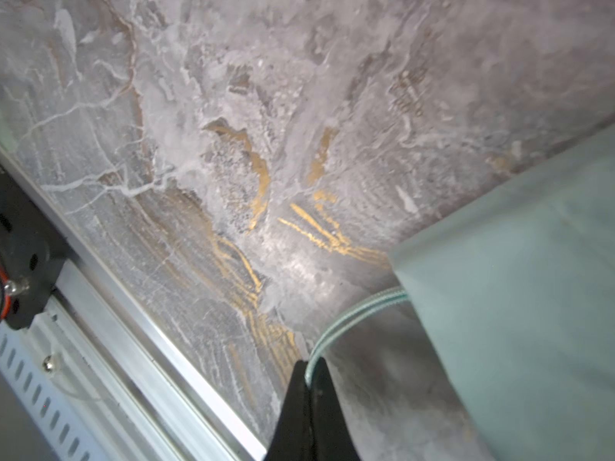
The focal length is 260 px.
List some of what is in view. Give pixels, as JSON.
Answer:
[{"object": "mint sleeve", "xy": [556, 280]}]

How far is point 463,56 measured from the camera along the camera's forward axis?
90 millimetres

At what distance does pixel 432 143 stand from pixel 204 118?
103mm

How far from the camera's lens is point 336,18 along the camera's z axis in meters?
0.10

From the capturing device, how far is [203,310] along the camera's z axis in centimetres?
13.3

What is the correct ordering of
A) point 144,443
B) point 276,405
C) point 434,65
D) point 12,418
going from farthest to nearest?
point 12,418 > point 144,443 > point 276,405 > point 434,65

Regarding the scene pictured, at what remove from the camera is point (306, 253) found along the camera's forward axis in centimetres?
11.3

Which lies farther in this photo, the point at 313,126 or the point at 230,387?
the point at 230,387

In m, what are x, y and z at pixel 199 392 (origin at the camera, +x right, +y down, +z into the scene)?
(-0.056, 0.079, 0.137)

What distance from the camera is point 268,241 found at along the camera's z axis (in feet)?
0.39

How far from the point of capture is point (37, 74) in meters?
0.16

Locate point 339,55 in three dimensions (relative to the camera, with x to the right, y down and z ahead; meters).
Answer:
(0.013, -0.066, 0.104)

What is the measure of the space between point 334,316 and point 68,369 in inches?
7.02

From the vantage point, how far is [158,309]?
142 mm

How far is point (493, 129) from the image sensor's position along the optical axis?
0.09 metres

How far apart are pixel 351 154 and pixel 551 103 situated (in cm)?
6.7

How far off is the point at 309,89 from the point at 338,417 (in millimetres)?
109

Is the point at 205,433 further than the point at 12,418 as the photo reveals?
No
